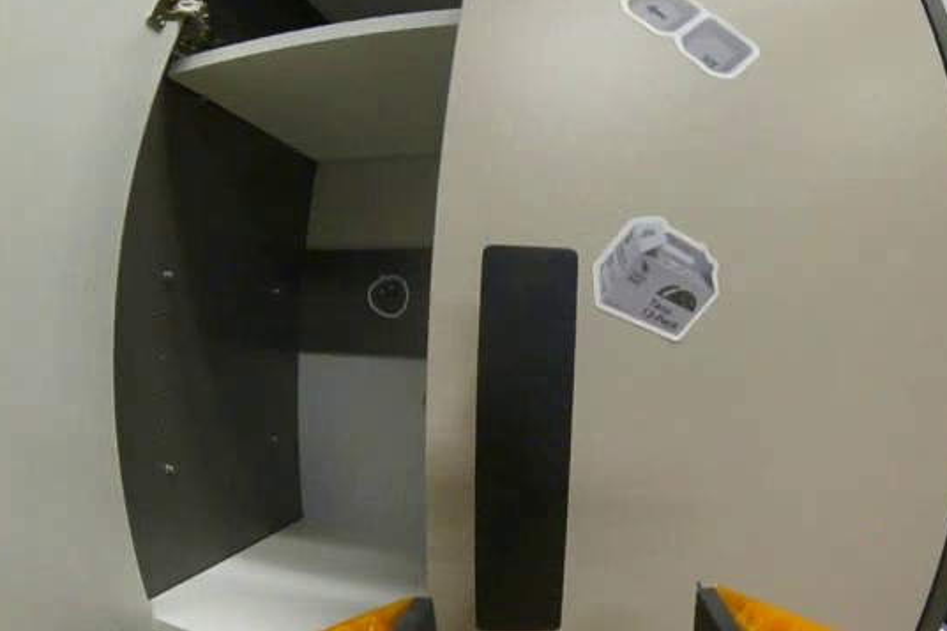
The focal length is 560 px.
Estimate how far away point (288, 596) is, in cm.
37.3
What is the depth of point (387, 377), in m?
0.546
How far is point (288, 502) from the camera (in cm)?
53.2
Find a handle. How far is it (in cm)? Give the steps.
Pixel: (527, 287)
Edges: (476, 437), (570, 441)
Apparent span = sqrt((570 - 476)^2 + (441 - 437)^2) = 94 px
Actual span ≈ 3.0 cm
Depth = focal length * actual span / apparent span = 560 * 3.0 / 94 = 17.9 cm
